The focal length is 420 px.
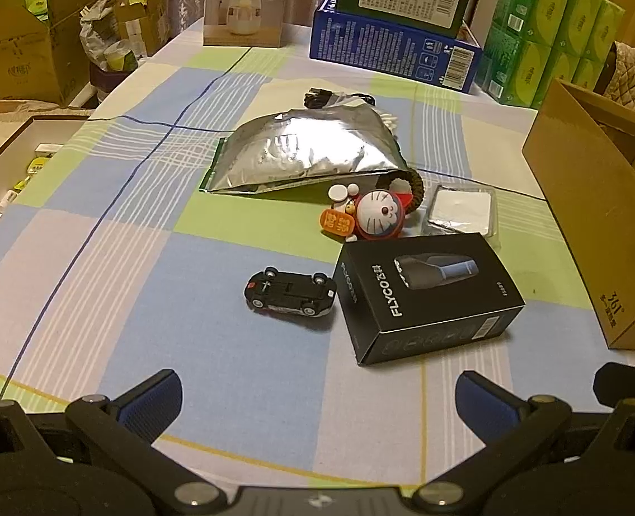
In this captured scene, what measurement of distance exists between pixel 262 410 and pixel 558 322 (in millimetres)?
274

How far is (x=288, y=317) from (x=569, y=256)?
0.315 meters

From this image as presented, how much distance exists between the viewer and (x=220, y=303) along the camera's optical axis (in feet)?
1.003

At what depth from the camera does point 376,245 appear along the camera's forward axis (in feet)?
0.992

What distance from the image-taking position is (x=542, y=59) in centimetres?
56.4

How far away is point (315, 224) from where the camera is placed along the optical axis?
37.5 cm

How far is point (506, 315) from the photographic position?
28.7 cm

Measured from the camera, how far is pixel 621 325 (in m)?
0.301

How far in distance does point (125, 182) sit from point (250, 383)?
0.246 meters

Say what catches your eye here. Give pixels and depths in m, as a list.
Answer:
- black FLYCO box (429, 296): 0.278 m
- table (275, 411): 0.255 m
- checked tablecloth (118, 277): 0.306 m
- toy car (290, 292): 0.291 m

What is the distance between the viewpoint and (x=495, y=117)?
606 mm

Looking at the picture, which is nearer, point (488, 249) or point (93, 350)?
point (93, 350)

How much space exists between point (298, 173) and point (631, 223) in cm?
31.2

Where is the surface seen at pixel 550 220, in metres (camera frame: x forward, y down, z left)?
(0.439, -0.046, -0.276)

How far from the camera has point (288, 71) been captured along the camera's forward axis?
59.3cm

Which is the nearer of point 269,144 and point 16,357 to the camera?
point 16,357

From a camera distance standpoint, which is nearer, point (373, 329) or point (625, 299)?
point (373, 329)

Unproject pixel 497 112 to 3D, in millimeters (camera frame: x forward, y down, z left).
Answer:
(623, -246, -299)
